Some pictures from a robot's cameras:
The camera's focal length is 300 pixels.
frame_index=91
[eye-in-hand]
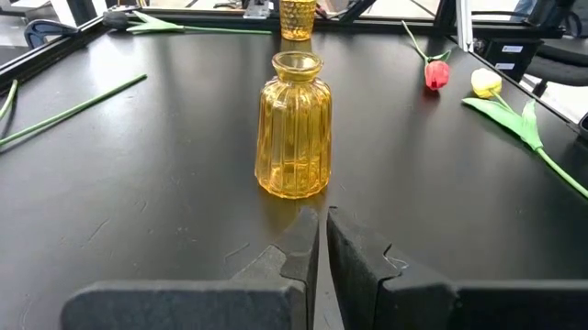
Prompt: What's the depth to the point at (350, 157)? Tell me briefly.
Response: The depth of the point at (350, 157) is 30.8 cm.

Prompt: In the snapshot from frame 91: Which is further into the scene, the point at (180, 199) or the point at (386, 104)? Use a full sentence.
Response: Given the point at (180, 199) and the point at (386, 104), the farther one from the lens is the point at (386, 104).

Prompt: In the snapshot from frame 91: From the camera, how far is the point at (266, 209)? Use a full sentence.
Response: The distance from the camera to the point at (266, 209) is 25.0 cm.

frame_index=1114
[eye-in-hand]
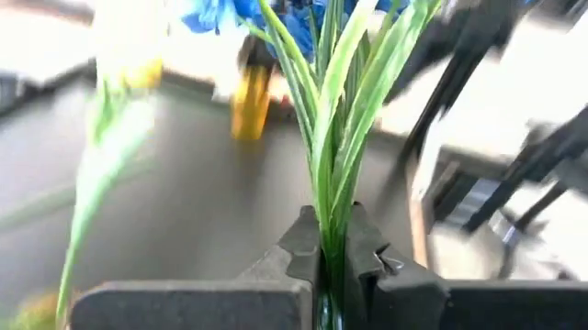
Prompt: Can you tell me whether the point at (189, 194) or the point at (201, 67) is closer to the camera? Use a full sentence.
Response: Between the point at (189, 194) and the point at (201, 67), the lens is nearest to the point at (189, 194).

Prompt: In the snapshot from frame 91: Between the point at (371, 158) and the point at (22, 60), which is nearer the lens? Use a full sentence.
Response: The point at (22, 60) and the point at (371, 158) differ in depth, and the closer of them is the point at (371, 158).

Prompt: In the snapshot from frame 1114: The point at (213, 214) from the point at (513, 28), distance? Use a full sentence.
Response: The straight-line distance between the point at (213, 214) and the point at (513, 28) is 53.6 cm.

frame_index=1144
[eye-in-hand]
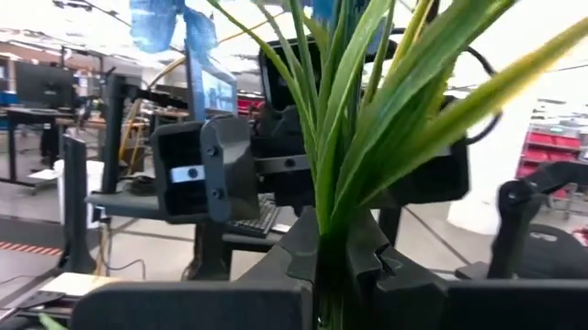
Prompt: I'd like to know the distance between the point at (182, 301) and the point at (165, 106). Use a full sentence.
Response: The straight-line distance between the point at (182, 301) and the point at (165, 106) is 123.1 cm.

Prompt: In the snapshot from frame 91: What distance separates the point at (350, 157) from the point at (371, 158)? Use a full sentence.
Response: Going straight from the point at (350, 157) to the point at (371, 158) covers 2.2 cm.

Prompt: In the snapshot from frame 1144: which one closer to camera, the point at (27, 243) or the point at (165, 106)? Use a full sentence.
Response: Depth-wise, of the point at (27, 243) and the point at (165, 106), the nearer is the point at (165, 106).

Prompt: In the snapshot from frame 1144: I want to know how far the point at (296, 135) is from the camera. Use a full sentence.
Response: Seen from the camera, the point at (296, 135) lies at a depth of 19.5 cm.

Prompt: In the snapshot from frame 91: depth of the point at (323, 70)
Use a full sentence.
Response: From where the picture was taken, the point at (323, 70) is about 48.0 cm away.

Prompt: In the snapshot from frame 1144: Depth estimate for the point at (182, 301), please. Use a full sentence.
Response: The point at (182, 301) has a depth from the camera of 3.5 cm.

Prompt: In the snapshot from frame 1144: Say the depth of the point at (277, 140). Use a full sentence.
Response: The point at (277, 140) has a depth from the camera of 19.4 cm.

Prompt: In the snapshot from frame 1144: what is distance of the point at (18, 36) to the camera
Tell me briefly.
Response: The depth of the point at (18, 36) is 395.5 cm.

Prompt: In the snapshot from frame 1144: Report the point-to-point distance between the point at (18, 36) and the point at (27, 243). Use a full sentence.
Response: Measured point to point, the point at (18, 36) and the point at (27, 243) are 319.4 cm apart.

